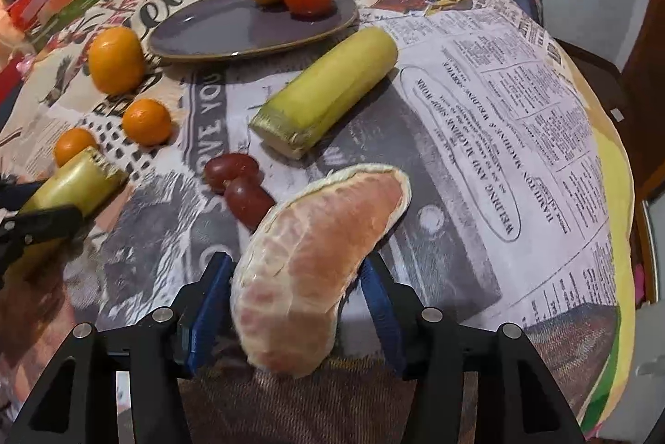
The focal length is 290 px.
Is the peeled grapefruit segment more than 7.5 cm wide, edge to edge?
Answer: Nope.
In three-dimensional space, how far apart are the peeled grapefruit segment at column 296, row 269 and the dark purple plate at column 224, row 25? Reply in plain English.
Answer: The distance is about 25.2 cm.
